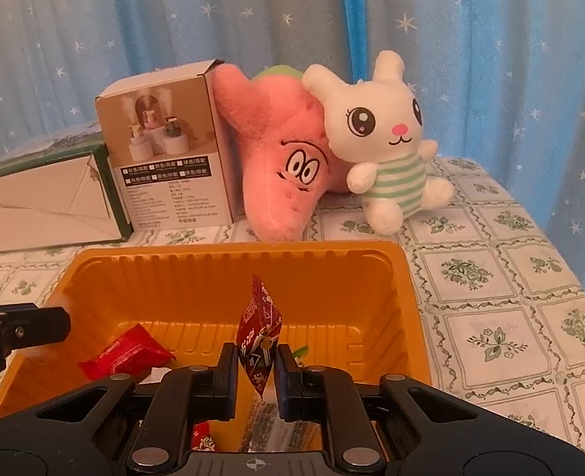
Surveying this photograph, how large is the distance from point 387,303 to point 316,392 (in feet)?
0.51

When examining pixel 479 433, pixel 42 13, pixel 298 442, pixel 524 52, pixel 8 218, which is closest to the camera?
pixel 479 433

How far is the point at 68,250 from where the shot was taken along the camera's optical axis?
16.53 inches

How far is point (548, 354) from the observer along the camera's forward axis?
0.23 m

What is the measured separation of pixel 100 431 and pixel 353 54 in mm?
572

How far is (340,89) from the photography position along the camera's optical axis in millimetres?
351

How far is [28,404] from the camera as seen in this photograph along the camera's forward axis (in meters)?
0.18

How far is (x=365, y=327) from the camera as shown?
268 millimetres

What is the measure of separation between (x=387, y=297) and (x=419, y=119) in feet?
0.72

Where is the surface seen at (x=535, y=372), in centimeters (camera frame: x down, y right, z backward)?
(10.1, 19.9, -22.5)

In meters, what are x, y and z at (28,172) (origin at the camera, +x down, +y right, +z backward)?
(-0.092, -0.331, -0.364)

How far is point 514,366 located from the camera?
233mm

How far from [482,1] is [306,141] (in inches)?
16.29

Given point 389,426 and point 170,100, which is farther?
point 170,100

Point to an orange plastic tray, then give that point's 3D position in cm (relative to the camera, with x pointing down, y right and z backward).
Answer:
(237, 280), at (3.2, -4.2, -27.3)

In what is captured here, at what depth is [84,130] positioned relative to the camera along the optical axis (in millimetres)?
457

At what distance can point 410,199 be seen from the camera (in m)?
0.38

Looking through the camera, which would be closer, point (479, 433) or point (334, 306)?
point (479, 433)

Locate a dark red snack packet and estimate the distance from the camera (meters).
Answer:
[258, 333], 0.124 meters
